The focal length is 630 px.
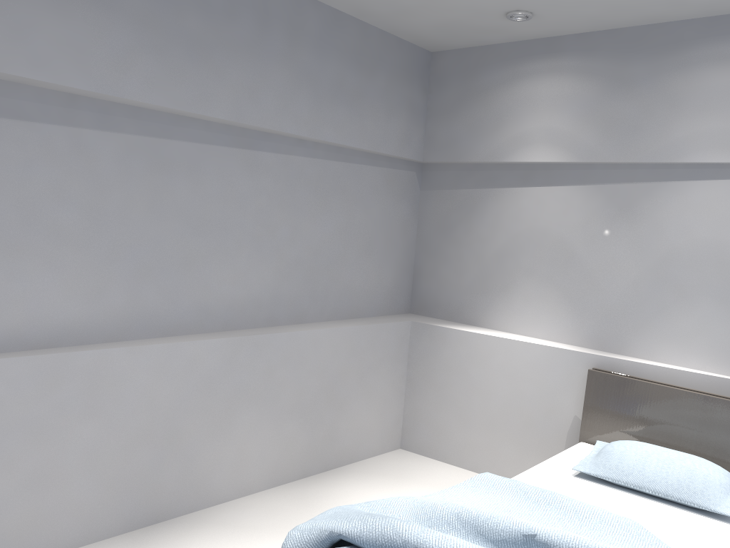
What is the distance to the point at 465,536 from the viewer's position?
7.31ft

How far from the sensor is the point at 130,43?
2708 millimetres

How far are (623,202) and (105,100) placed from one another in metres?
2.79

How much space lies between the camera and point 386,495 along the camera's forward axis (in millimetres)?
3630

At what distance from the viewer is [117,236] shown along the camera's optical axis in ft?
9.59

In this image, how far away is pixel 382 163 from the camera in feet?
14.0

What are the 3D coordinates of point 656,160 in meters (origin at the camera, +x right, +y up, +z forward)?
(1.60, 0.62, 3.46)

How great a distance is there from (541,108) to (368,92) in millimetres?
1069

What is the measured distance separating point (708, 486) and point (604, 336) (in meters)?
1.13

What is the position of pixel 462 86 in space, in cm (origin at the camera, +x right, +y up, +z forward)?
(65, 125, 423)

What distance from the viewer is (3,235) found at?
2.56m

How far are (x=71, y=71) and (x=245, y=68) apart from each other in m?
0.90

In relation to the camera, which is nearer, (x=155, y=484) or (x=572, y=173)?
(x=155, y=484)

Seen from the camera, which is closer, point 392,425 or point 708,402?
point 708,402

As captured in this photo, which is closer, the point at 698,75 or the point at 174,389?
the point at 174,389

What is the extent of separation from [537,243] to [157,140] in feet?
7.69

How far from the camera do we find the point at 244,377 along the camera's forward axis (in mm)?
3384

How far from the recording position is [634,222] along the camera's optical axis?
3.61m

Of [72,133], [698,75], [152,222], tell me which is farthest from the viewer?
[698,75]

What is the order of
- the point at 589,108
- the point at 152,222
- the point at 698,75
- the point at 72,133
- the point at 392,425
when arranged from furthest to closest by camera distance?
the point at 392,425 → the point at 589,108 → the point at 698,75 → the point at 152,222 → the point at 72,133

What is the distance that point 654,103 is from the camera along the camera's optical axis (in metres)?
3.46

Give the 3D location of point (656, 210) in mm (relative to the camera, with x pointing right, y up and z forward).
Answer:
(1627, 355, 3522)

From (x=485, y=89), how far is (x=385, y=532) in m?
3.00
